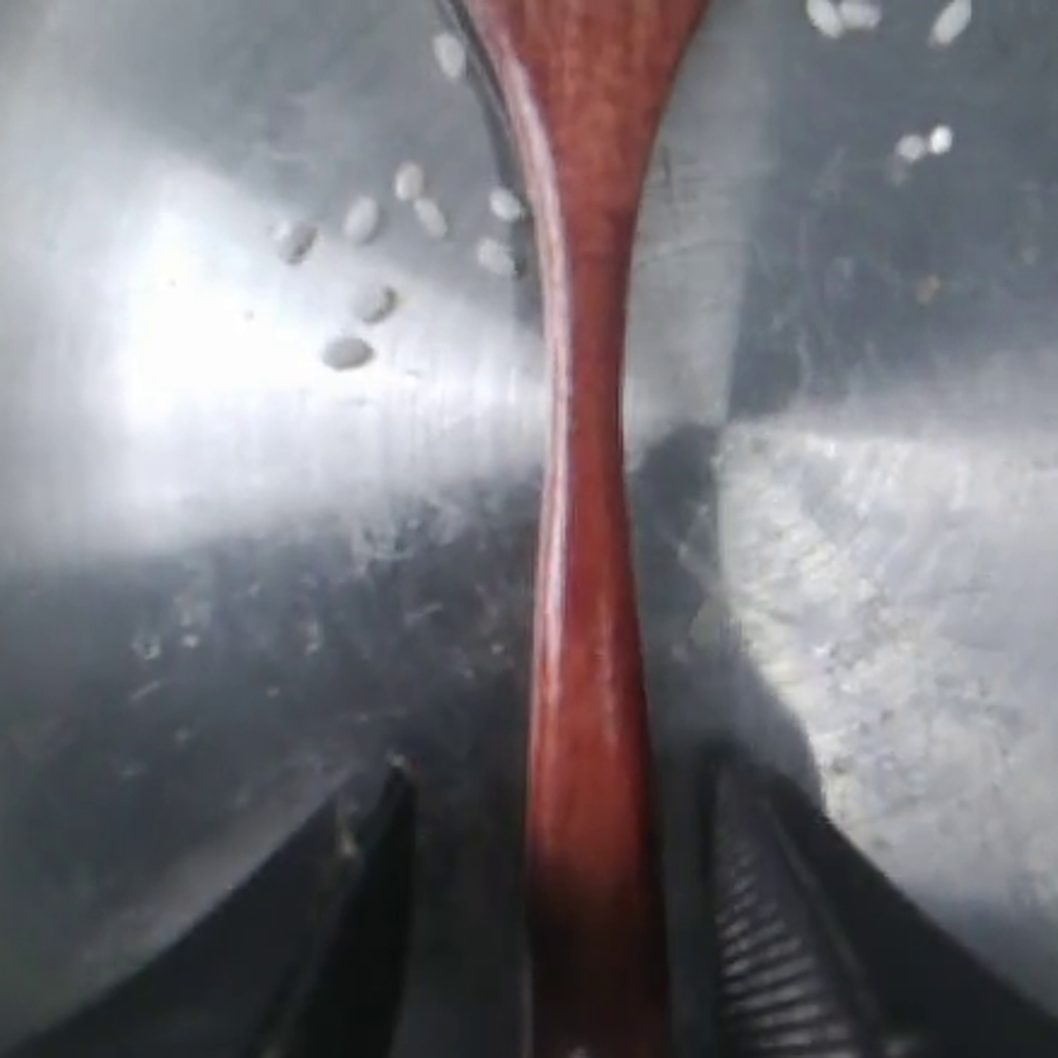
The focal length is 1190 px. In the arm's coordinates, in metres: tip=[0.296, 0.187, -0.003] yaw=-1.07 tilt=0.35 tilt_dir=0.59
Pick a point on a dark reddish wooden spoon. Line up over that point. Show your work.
Dark reddish wooden spoon: at (583, 66)
Where the gripper would land: (571, 847)
Offset right in the image ≈ 0.000 m
Offset up in the image ≈ 0.077 m
Image right, in the arm's axes = (cos(yaw), sin(yaw)) = (cos(-1.07), sin(-1.07)) = (0.480, -0.877)
Image up, in the arm's axes = (-sin(yaw), cos(yaw)) = (0.877, 0.480)
Move = offset right × image right + offset up × image up = 0.000 × (0.480, -0.877) + 0.077 × (0.877, 0.480) = (0.068, 0.037) m
New position = tip + move = (0.296, 0.187) + (0.068, 0.037) = (0.364, 0.224) m
Length of the move = √(0.068² + 0.037²) = 0.077 m
Lined up to begin with (within 0.02 m)? 0.077 ≥ 0.02, so no
